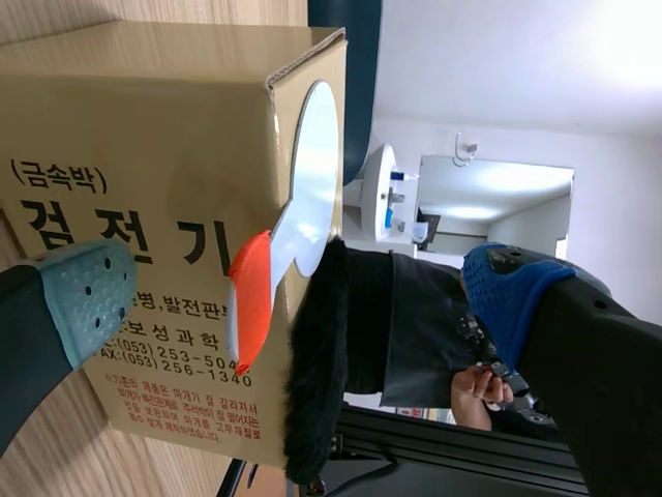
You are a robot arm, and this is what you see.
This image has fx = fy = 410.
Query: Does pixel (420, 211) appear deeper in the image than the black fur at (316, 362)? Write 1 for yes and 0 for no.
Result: 1
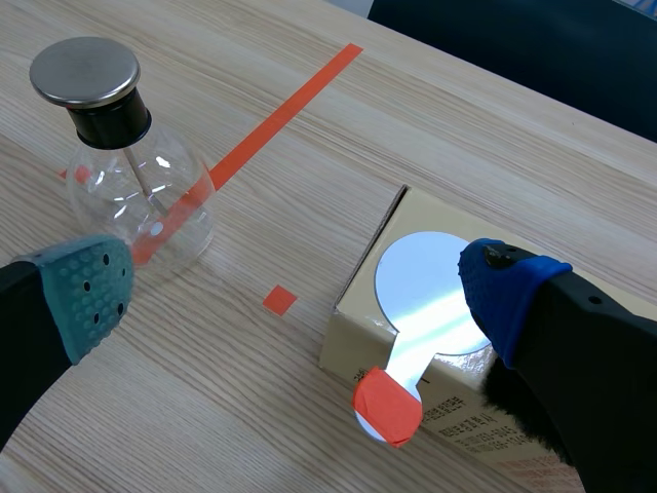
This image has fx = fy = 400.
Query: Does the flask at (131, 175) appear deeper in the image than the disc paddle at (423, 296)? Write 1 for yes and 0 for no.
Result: 1
